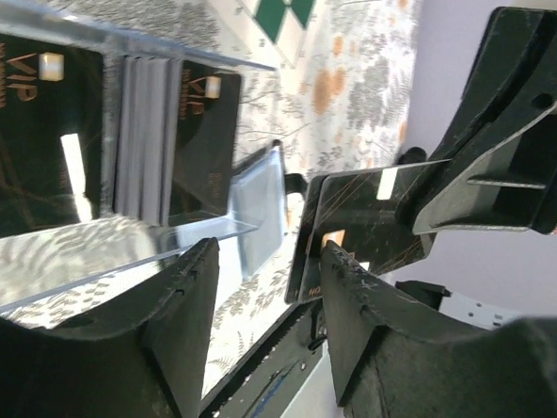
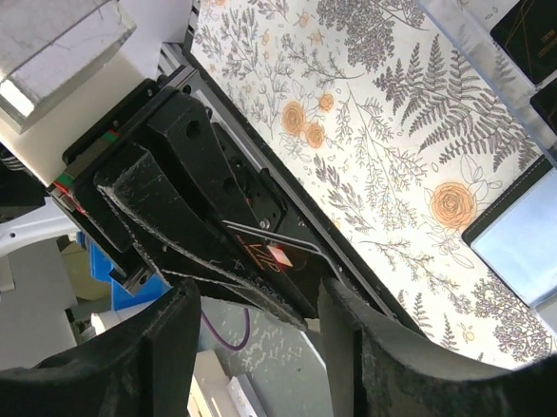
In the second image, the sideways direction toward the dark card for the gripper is right.
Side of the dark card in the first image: left.
